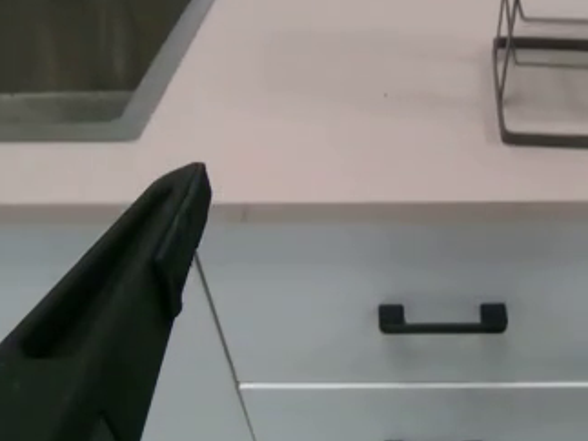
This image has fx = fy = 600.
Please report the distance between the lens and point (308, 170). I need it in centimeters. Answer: 36.5 centimeters
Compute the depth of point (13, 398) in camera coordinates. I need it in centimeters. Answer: 7.8 centimeters
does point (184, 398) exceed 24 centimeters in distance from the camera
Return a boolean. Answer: true
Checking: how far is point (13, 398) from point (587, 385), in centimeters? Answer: 49.1 centimeters
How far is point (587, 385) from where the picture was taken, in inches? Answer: 18.3 inches
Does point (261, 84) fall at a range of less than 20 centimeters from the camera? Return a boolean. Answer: false
